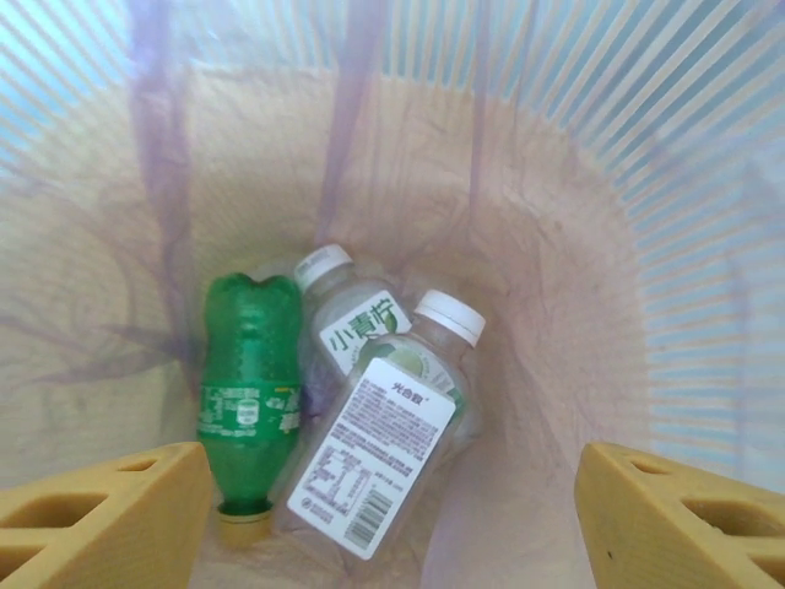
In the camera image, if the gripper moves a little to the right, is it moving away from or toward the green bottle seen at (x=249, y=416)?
Away from.
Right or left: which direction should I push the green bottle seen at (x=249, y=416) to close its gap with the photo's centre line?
Right.
